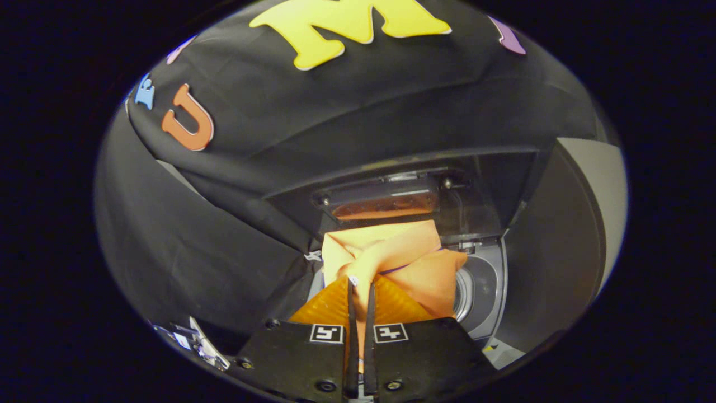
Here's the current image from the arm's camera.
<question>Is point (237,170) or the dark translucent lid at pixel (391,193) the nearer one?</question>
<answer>dark translucent lid at pixel (391,193)</answer>
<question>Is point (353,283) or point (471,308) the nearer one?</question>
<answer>point (353,283)</answer>
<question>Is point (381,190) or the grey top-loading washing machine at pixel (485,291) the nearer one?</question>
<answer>point (381,190)</answer>
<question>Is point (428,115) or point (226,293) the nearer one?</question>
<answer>point (428,115)</answer>
